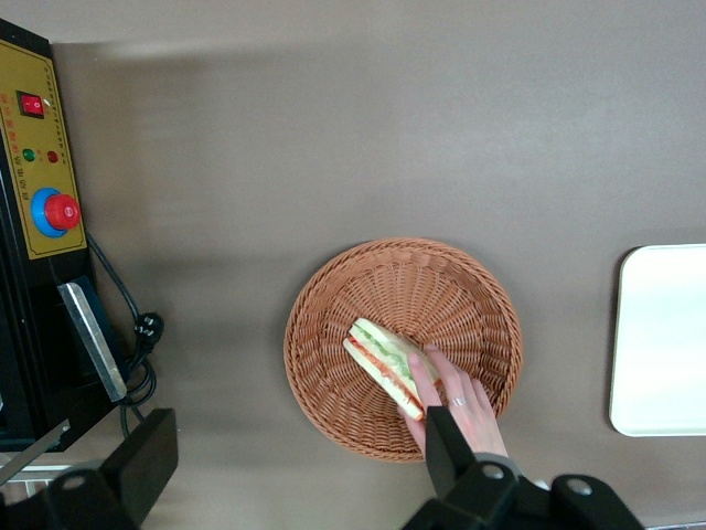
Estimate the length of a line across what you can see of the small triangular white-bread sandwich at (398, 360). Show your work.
Real size ≈ 6.4 cm
Endpoints: (376, 382), (415, 345)
Apparent size = √((415 - 376)² + (382 - 345)²) = 54 px
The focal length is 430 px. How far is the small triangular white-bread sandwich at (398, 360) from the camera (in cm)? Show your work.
Depth = focal length × real size / apparent size = 430 × 6.4 / 54 = 51.0 cm
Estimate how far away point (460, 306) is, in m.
0.556
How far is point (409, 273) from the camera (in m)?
0.552
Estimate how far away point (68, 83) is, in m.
0.536
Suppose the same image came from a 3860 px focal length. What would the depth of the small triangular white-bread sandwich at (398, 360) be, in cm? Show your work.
Depth = focal length × real size / apparent size = 3860 × 6.4 / 54 = 457.5 cm
